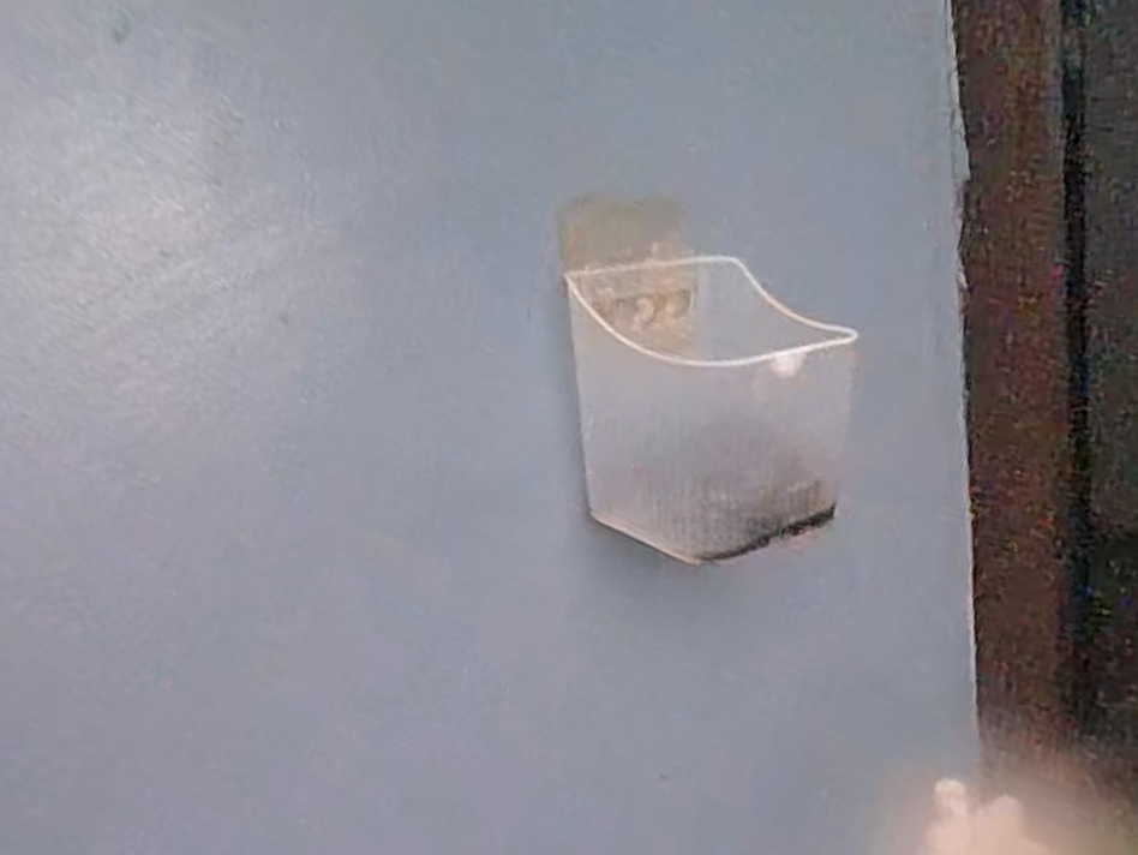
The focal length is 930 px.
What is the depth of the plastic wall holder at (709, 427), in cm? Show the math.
Edges: (709, 254), (709, 562)
Physical size ≈ 13.1 cm
Size in pixels = 562 - 254 = 308 px
Distance = focal length × physical size / size in pixels = 930 × 13.1 / 308 = 39.6 cm
